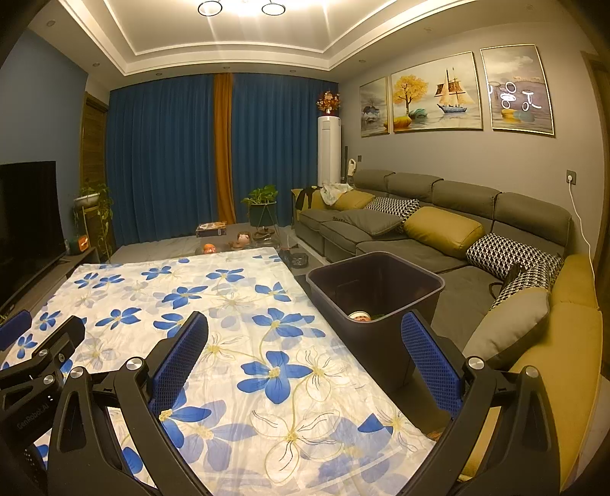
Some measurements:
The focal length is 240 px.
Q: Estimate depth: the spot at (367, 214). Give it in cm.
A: 206.7 cm
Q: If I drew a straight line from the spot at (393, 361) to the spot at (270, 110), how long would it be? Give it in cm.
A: 357.0 cm
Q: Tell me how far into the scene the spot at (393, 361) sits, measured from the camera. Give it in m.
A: 0.406 m
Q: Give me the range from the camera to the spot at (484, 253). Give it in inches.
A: 44.5 in
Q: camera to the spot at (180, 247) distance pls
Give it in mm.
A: 2745 mm
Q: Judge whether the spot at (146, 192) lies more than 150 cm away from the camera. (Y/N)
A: Y
